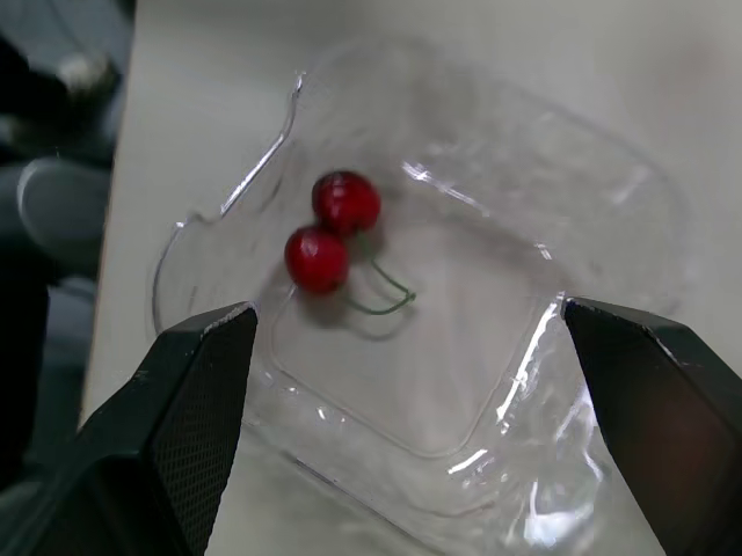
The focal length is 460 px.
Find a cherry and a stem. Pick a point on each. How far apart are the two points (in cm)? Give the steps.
Cherry: pixel (346, 202), depth ≈ 20.3 cm
Stem: pixel (408, 300), depth ≈ 21.5 cm
Gap across the image ≈ 5.3 cm
Depth gap = 21.5 − 20.3 = 1.2 cm
Straight-line distance = √(gap across the image² + depth gap²) = √(5.3² + 1.2²) = 5.4 cm
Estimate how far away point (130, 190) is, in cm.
22.3
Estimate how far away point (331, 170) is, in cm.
23.1
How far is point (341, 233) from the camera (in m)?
0.20
